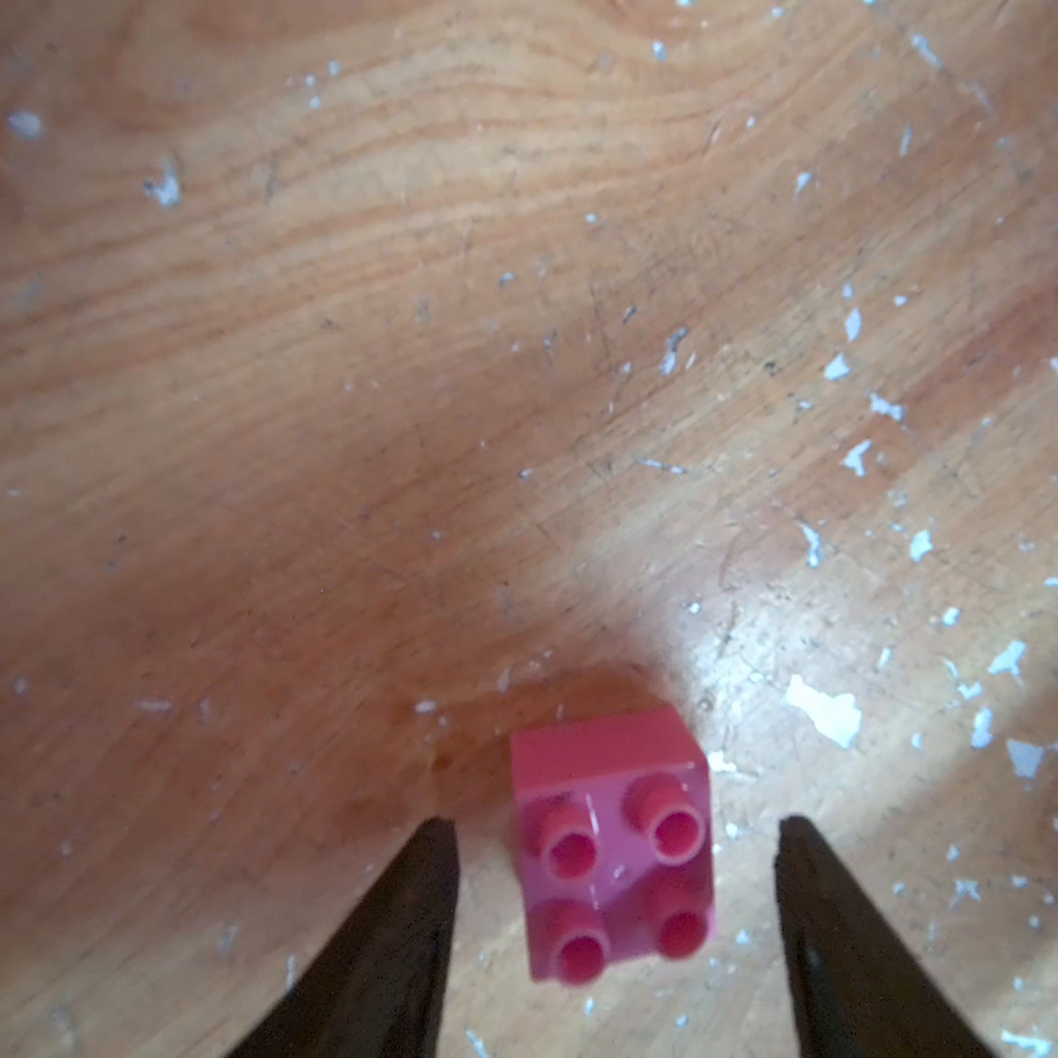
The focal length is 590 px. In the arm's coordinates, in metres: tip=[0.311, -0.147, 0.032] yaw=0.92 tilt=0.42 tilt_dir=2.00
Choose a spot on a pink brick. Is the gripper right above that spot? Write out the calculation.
Pink brick: at (611, 780)
Where the gripper would land: (612, 847)
Offset right in the image ≈ -0.001 m
Offset up in the image ≈ 0.011 m
Image right, in the arm's axes = (cos(yaw), sin(yaw)) = (cos(0.92), sin(0.92)) = (0.606, 0.796)
Image up, in the arm's axes = (-sin(yaw), cos(yaw)) = (-0.796, 0.606)
Move = offset right × image right + offset up × image up = -0.001 × (0.606, 0.796) + 0.011 × (-0.796, 0.606) = (-0.009, 0.006) m
New position = tip + move = (0.311, -0.147) + (-0.009, 0.006) = (0.302, -0.141) m
Distance to move = √((-0.009)² + 0.006²) = 0.011 m
Lined up (within 0.02 m)? 0.011 < 0.02, so yes
